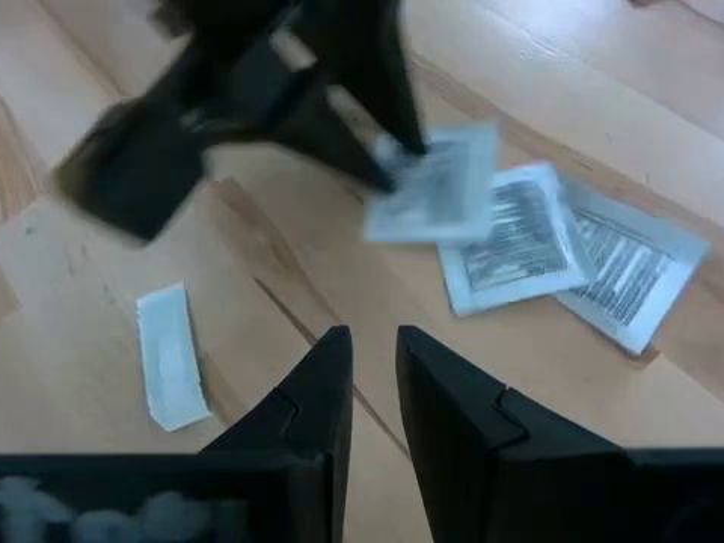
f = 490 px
The photo places the spot at [391, 153] at a depth of 0.218 meters.
The straight-line distance between the spot at [567, 429] and the spot at [116, 237] is 0.212 meters.
The camera is separated from the spot at [620, 125] by 0.209 meters.
The camera is separated from the spot at [116, 237] by 0.221 meters.
Looking through the camera, the spot at [474, 168] is about 0.210 meters away.
Between the spot at [367, 420] and the spot at [480, 85], the greater distance from the camera belongs to the spot at [480, 85].
Seen from the camera, the spot at [567, 429] lies at a depth of 0.066 meters.
